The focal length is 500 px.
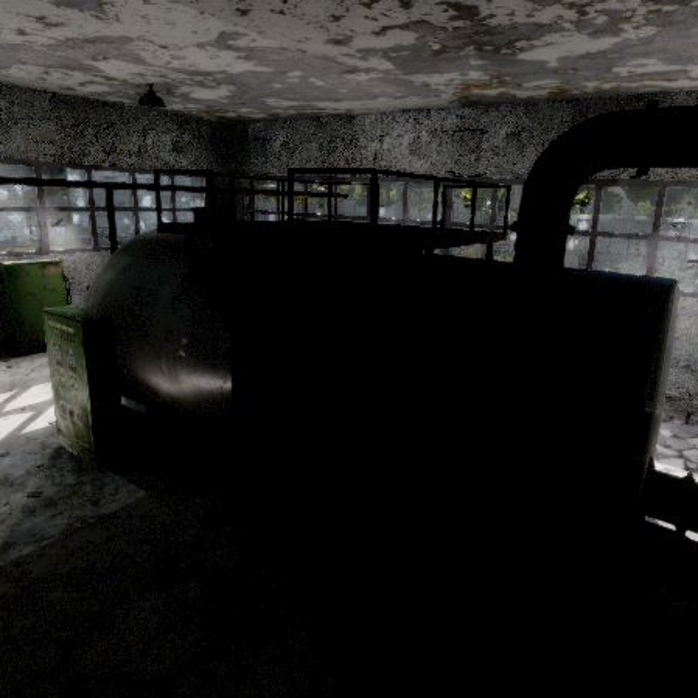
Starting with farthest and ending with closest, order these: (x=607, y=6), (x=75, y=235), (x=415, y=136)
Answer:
(x=75, y=235) → (x=415, y=136) → (x=607, y=6)

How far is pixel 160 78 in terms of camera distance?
11280 millimetres

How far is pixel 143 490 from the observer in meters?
8.08

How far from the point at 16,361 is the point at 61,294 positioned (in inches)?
81.9

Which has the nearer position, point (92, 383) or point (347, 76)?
point (92, 383)

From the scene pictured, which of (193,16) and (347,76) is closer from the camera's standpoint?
(193,16)

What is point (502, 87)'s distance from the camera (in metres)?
10.1

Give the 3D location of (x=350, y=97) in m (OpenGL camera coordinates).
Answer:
(0.09, 6.34, -12.08)

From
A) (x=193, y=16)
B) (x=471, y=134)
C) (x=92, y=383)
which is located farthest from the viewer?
(x=471, y=134)

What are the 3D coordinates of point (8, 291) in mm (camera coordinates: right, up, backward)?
(-8650, 1562, -13666)

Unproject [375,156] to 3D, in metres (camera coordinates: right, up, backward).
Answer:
(0.85, 5.81, -14.48)

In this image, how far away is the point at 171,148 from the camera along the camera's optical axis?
1657 centimetres

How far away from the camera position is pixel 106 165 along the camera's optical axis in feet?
49.8

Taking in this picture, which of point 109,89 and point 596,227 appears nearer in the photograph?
point 596,227

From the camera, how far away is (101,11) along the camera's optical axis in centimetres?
718

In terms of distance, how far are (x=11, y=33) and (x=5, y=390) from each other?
7.28 metres

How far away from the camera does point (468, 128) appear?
12.5 m

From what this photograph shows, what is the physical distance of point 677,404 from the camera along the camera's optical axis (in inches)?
429

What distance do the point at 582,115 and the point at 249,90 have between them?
26.2ft

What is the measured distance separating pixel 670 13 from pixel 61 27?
29.5ft

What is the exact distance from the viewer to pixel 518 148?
1181 cm

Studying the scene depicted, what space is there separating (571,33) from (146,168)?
13493mm

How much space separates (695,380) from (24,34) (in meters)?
14.7
